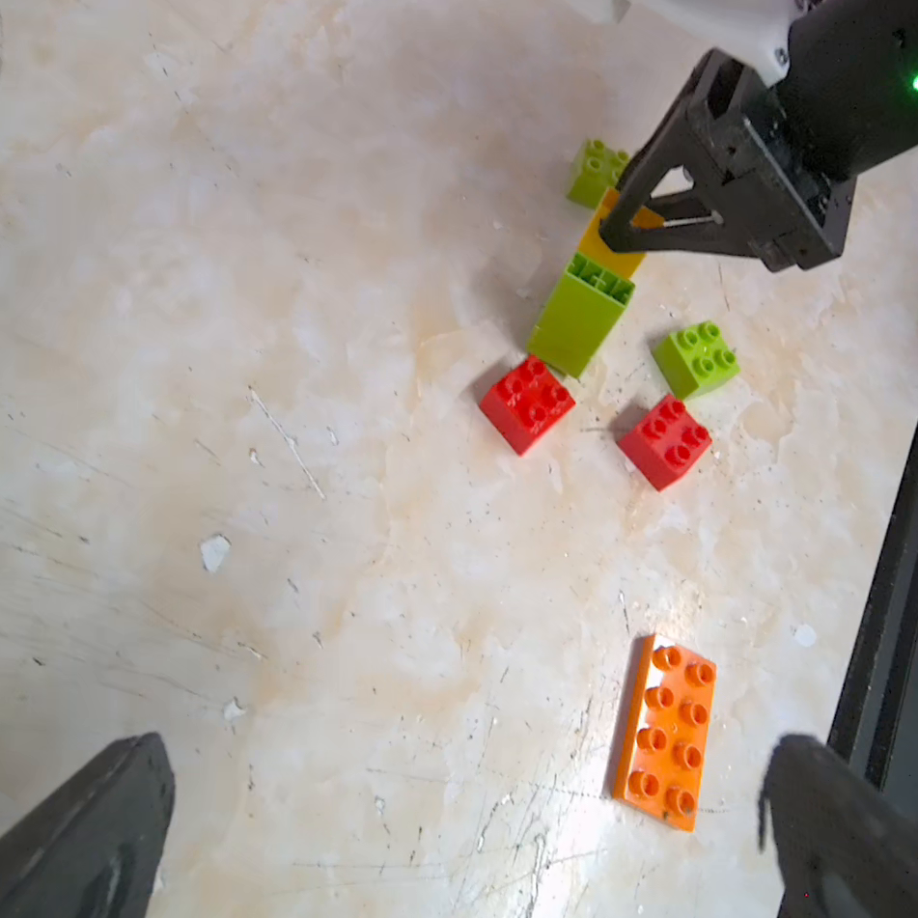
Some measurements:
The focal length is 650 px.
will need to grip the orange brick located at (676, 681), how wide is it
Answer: About 3.5 centimetres
